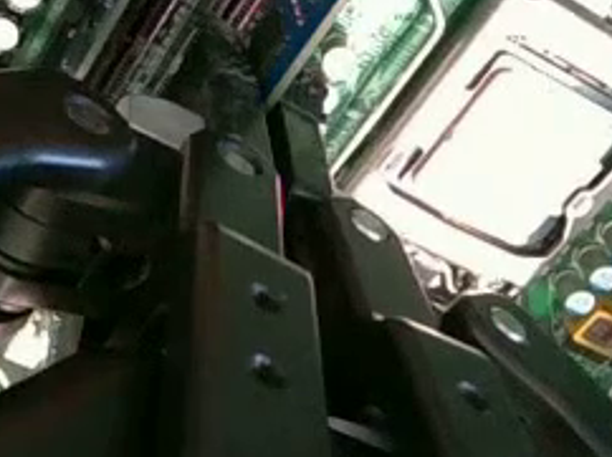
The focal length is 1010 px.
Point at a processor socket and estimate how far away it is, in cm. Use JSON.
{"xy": [537, 109], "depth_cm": 18.3}
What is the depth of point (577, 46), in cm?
17.7
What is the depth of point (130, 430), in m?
0.08
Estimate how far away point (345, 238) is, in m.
0.12
